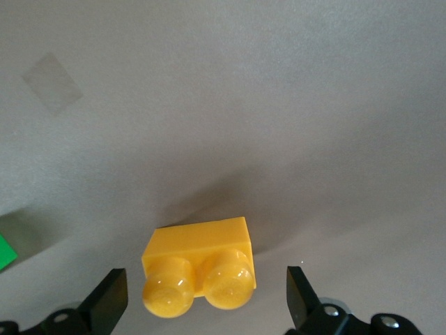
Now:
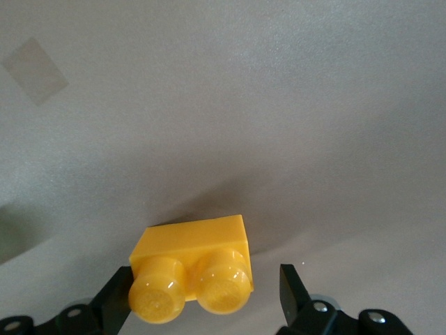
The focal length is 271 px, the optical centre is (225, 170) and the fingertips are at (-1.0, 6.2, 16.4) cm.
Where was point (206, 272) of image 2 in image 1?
[213, 271]
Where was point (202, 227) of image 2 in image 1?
[207, 228]
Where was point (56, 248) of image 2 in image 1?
[70, 248]
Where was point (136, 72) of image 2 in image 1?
[146, 84]
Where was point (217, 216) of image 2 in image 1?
[221, 217]
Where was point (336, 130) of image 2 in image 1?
[336, 126]
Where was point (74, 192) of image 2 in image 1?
[87, 196]
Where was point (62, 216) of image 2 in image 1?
[76, 218]
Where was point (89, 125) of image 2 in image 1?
[102, 134]
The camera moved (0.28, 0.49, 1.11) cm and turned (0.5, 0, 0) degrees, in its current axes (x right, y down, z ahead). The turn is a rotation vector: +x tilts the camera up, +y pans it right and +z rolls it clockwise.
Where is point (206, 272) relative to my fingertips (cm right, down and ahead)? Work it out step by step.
Same point in image 1: (213, 271)
Lens distortion: small
Without the rotation = (213, 271) rotated by (-0.5, 0, 0) degrees = (213, 274)
Disparity in x = 213 − 206 = 7 px, too small to triangulate
Depth by eye ≈ 12.7 cm
Right of the camera = (x − centre x) × depth / focal length = (206 − 225) × 12.7 / 271 = -0.9 cm
Down from the camera = (y − centre y) × depth / focal length = (272 − 170) × 12.7 / 271 = 4.8 cm
From the fingertips = (right, down, depth) − fingertips = (-0.9, 4.8, 12.7) − (-1.0, 6.2, 16.4) = (0.1, -1.4, -3.7) cm
Between the fingers? maybe
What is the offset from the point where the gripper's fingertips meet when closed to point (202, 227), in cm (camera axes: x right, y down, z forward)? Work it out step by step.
Same point in image 1: (207, 228)
Lens distortion: small
Without the rotation = (207, 228) rotated by (-0.5, 0, 0) degrees = (207, 230)
Disparity in x = 207 − 202 = 5 px, too small to triangulate
Depth by eye ≈ 16.1 cm
Right of the camera = (x − centre x) × depth / focal length = (202 − 225) × 16.1 / 271 = -1.4 cm
Down from the camera = (y − centre y) × depth / focal length = (227 − 170) × 16.1 / 271 = 3.4 cm
From the fingertips = (right, down, depth) − fingertips = (-1.4, 3.4, 16.1) − (-1.0, 6.2, 16.4) = (-0.4, -2.8, -0.3) cm
Between the fingers? no
